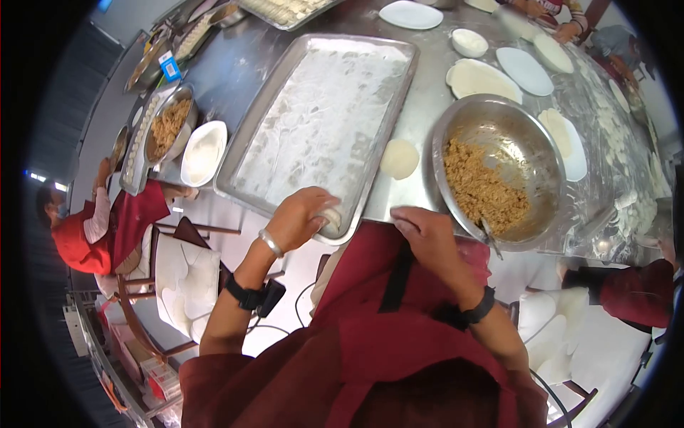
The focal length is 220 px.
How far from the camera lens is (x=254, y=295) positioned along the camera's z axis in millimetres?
288

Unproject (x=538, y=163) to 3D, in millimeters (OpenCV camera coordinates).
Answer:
(379, -105, 335)

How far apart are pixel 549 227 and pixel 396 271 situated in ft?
0.973

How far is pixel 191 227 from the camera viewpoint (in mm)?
682

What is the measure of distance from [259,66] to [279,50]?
79 millimetres

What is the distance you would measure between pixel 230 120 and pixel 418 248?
1.843ft

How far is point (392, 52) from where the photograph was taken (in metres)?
0.431

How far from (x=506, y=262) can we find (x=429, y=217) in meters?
0.862

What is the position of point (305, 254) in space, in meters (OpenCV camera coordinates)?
(-0.257, 0.200, 1.057)

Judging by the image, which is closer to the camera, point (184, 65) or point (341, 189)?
point (341, 189)

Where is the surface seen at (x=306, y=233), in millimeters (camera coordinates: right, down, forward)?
(-77, 29, 326)

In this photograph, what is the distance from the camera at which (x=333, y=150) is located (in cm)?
42.8

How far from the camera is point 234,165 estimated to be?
1.434ft

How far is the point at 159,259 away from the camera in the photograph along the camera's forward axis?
0.597 metres

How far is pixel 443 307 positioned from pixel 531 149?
14.60 inches

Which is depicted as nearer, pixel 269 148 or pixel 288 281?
pixel 269 148

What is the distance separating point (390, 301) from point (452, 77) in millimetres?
486

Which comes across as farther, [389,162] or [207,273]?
[207,273]

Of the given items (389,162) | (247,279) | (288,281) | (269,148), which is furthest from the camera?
(288,281)

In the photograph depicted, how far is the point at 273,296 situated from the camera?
12.89 inches

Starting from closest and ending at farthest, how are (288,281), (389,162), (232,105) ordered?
(389,162) < (232,105) < (288,281)

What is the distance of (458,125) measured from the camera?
0.361 meters

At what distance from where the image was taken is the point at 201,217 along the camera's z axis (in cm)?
117.7
